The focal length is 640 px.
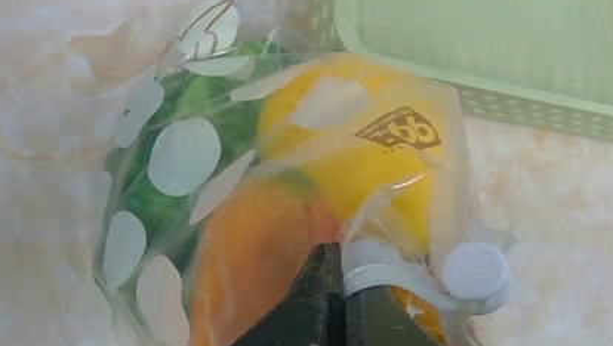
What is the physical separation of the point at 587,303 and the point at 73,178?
0.319m

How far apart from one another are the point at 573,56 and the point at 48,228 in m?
0.337

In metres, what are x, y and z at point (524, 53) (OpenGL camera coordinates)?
(0.141, 0.077, -0.406)

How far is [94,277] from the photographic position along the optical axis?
289mm

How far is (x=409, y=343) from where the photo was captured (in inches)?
3.45

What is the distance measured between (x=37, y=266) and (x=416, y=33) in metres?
0.241

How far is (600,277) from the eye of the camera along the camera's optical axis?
0.410m

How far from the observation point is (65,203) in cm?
30.6

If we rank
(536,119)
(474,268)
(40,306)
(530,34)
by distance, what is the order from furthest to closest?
(530,34) > (536,119) > (40,306) > (474,268)

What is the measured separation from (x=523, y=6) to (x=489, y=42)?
1.52 inches

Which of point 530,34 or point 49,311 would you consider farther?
point 530,34

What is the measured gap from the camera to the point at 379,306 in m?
0.103

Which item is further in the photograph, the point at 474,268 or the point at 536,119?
the point at 536,119

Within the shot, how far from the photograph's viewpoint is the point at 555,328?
0.395 metres

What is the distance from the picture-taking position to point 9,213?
0.974ft

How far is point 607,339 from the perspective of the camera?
0.408 metres

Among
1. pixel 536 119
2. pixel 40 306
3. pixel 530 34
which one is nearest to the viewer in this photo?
pixel 40 306

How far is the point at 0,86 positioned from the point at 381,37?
0.657ft

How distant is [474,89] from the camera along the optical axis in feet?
1.074

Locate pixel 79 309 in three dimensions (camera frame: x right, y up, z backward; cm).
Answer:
(-10.6, -6.4, -30.3)

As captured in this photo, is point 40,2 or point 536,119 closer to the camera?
point 40,2

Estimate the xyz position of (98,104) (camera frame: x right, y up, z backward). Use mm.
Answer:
(-100, 33, -315)

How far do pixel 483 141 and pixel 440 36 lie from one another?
0.227 ft
